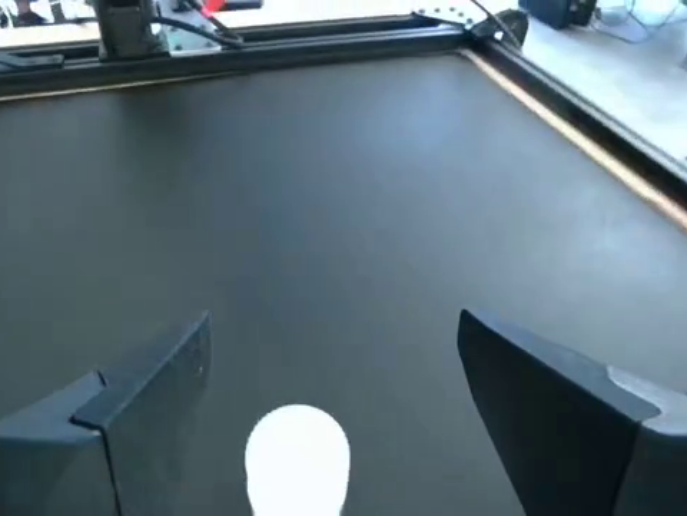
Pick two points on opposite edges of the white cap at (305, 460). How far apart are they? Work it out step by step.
Actual size ≈ 3.1 cm
Edges: (245, 460), (348, 460)
Size in the image = 348 - 245 = 103 px
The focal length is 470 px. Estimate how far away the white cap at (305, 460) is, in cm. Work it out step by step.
Depth = focal length · actual size / size in the image = 470 · 3.1 / 103 = 14.1 cm
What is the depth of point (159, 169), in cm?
35.3
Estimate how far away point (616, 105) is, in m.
2.191
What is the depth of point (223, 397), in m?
0.219
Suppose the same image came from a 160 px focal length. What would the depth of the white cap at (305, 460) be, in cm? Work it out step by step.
Depth = focal length · actual size / size in the image = 160 · 3.1 / 103 = 4.8 cm
